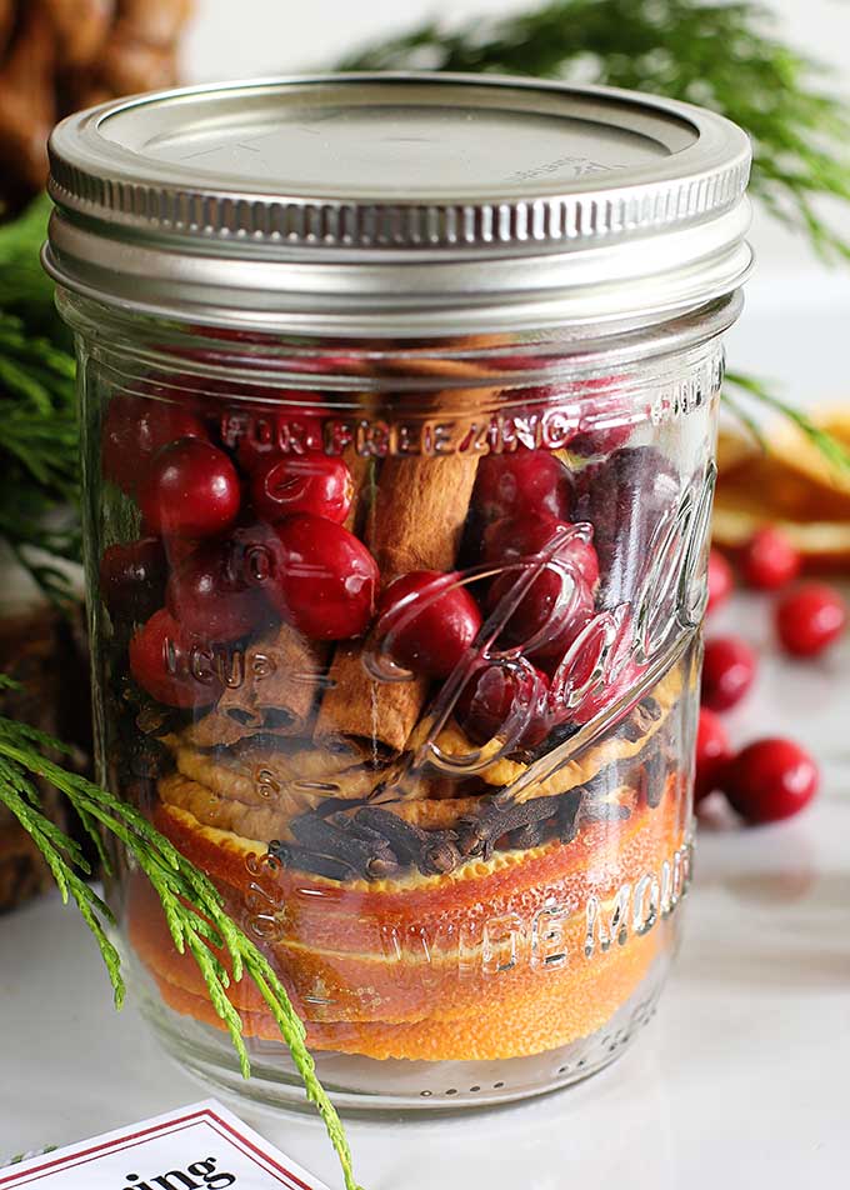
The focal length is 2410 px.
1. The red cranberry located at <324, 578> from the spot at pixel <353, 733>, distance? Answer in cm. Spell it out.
Two centimetres.
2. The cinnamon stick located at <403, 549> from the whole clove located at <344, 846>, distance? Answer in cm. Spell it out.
Four centimetres.
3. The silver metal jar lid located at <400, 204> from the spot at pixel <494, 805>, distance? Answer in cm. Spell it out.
Eight centimetres.
